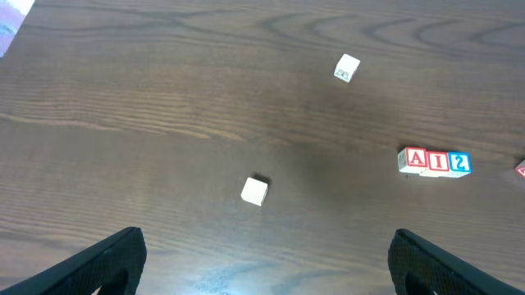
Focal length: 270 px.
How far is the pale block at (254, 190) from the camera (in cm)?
39.9
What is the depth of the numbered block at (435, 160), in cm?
41.6
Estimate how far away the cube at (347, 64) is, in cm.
45.8
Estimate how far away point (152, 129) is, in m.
0.459
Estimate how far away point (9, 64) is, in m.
0.525
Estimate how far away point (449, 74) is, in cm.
47.0
